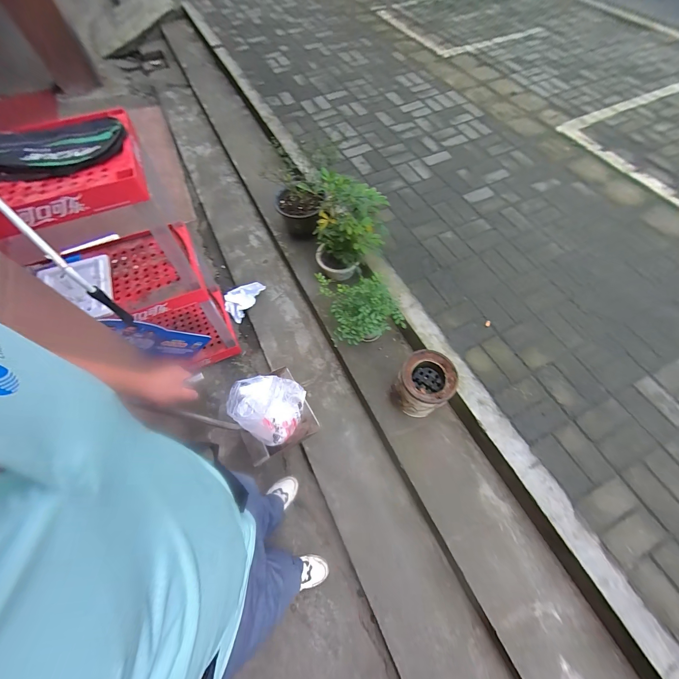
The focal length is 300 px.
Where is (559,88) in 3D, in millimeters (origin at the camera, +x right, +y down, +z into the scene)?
(1260, -1440, 1699)

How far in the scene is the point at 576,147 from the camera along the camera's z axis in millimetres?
1470

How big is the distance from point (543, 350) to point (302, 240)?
3.977 ft

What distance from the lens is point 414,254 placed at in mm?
1374

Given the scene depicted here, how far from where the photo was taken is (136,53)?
6.175 feet

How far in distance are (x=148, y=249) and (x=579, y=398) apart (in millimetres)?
1634

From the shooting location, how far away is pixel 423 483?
1.091 metres

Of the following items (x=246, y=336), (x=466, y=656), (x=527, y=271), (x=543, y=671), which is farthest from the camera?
(x=246, y=336)

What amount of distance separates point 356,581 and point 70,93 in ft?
9.187

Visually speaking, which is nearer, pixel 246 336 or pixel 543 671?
pixel 543 671

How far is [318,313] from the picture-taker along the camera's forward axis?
142.7cm

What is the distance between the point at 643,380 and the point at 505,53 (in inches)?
86.03

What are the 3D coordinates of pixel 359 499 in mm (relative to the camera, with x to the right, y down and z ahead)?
(78, 629, 1167)

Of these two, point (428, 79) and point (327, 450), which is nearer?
point (327, 450)

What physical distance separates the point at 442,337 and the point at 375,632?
1.052 meters

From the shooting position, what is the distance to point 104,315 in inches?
38.16

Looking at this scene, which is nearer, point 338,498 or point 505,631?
point 505,631

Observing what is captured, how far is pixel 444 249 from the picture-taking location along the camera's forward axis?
1371 millimetres

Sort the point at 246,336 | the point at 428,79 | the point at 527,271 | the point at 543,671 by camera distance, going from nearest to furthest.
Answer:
the point at 543,671 < the point at 527,271 < the point at 246,336 < the point at 428,79

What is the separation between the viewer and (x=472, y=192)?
150.8cm

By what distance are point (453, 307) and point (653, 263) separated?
756mm

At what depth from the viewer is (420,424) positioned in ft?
3.776

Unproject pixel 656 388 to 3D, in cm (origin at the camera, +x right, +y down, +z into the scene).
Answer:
(103.7, 16.0, 97.0)
